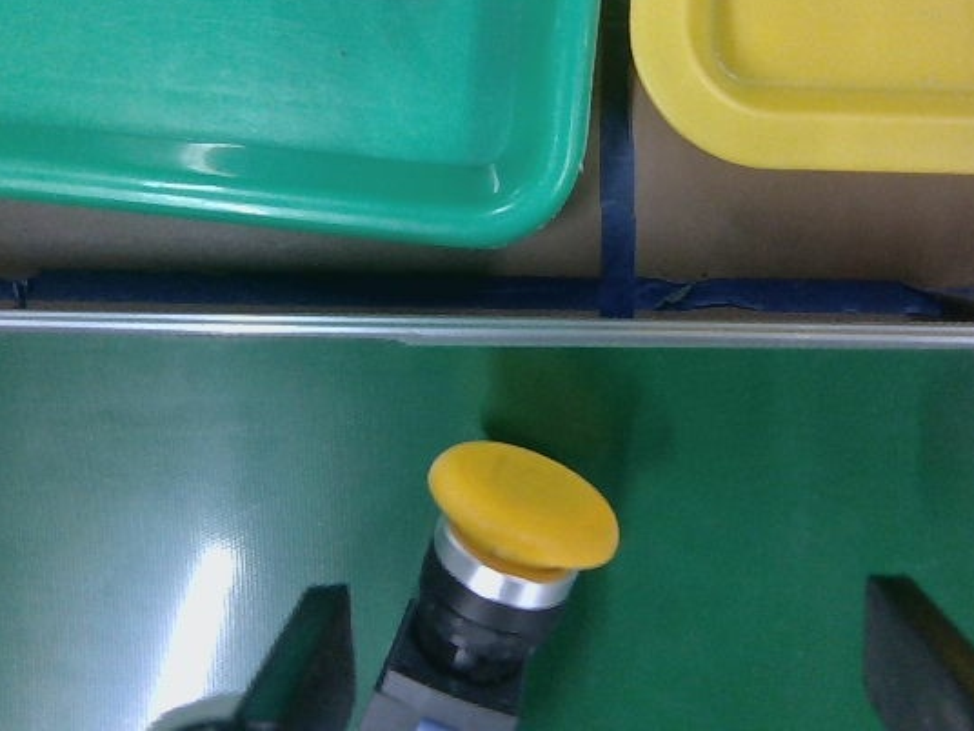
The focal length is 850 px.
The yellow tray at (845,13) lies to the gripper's right.
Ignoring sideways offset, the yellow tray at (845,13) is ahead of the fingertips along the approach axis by 87 mm.
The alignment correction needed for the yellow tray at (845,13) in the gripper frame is 72 mm right and 126 mm up.
